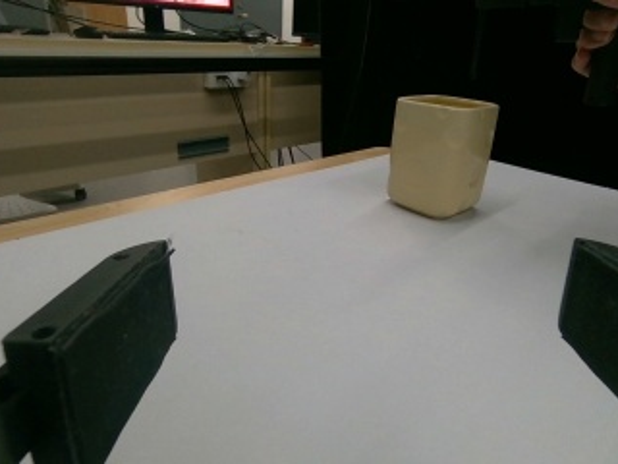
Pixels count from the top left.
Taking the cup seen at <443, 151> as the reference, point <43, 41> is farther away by 75.1 cm.
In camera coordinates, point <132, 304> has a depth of 7.5 cm.
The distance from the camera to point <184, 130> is 150.9 cm.
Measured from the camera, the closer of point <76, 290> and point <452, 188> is point <76, 290>.
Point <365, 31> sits 126.7 cm from the camera.
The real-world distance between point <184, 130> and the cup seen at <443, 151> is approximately 129.2 cm.
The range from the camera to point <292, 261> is 33.1 cm.
